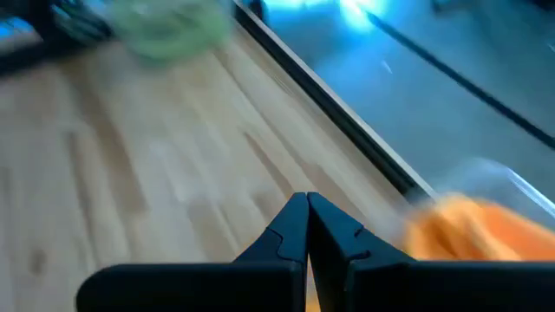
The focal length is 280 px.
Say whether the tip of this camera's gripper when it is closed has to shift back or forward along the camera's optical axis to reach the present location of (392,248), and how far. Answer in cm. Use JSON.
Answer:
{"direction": "back", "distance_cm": 4.5}

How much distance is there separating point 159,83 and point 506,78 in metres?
1.999

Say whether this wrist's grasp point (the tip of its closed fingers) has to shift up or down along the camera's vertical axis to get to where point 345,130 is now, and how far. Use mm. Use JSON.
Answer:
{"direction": "up", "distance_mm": 61}

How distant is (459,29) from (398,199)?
212.3 centimetres

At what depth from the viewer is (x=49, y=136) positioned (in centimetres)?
49.2

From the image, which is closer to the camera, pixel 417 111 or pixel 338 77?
pixel 417 111

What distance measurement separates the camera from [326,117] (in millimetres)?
486

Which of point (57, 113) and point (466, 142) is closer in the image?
point (57, 113)

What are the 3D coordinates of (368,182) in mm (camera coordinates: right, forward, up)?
(128, 419, -39)

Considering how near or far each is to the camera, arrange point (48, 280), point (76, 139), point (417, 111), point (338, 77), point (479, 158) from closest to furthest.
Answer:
1. point (48, 280)
2. point (76, 139)
3. point (479, 158)
4. point (417, 111)
5. point (338, 77)

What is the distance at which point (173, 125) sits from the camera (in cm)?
49.3

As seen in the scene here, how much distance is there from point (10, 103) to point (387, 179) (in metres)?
0.706

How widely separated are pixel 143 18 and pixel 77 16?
249mm

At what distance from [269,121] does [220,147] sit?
9.4 centimetres

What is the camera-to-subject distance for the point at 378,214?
391 millimetres

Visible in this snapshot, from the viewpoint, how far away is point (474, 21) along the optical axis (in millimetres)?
2005

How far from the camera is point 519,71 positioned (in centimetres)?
172.3

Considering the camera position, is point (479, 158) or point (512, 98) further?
point (512, 98)

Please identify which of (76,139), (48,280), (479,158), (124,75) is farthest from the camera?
(479,158)

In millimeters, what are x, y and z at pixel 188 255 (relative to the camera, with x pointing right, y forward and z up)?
(-125, 373, -132)

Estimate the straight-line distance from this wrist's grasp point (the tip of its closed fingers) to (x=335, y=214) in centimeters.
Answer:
2.5

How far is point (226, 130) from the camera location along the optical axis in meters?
0.482

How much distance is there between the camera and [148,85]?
54.9 centimetres

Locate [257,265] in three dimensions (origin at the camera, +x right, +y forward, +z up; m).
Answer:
(-0.003, 0.036, -0.014)

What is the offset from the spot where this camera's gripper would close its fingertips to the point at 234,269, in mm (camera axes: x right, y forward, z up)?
(-17, -74, 4)

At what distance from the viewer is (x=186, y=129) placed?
19.13 inches

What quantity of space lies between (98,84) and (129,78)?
62 mm
